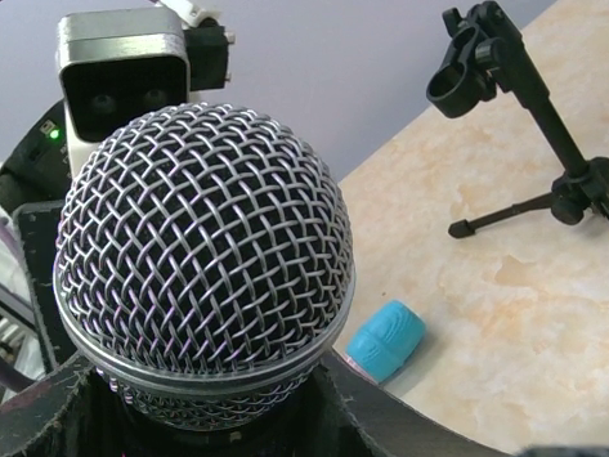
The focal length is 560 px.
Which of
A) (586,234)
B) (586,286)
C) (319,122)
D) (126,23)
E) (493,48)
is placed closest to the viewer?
(126,23)

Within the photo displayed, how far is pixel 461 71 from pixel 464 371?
21.8 centimetres

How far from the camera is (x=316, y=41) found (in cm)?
73.5

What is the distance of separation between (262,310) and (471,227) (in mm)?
466

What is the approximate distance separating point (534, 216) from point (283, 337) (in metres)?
0.458

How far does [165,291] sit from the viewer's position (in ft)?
0.264

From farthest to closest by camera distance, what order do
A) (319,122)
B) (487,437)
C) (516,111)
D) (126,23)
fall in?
1. (319,122)
2. (516,111)
3. (487,437)
4. (126,23)

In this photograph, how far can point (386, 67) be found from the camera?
0.770 m

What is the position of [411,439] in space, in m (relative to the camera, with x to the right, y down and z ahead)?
(0.014, 0.028, 0.076)

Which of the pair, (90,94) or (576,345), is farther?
(576,345)

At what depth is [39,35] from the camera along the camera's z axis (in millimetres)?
651

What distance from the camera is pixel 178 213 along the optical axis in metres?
0.081

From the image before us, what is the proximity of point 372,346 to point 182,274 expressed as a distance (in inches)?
15.32

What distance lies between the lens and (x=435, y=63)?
78.3 centimetres

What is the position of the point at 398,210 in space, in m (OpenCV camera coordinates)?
(0.101, -0.019, 0.633)

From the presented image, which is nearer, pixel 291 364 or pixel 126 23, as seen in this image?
pixel 291 364

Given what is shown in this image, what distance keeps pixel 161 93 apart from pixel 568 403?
1.046 ft

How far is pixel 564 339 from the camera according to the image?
401mm

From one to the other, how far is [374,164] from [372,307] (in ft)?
0.808

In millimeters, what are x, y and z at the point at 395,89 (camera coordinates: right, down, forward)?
(120, -187, 785)

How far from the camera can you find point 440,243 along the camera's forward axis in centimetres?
55.0

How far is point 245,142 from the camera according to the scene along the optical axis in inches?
3.55
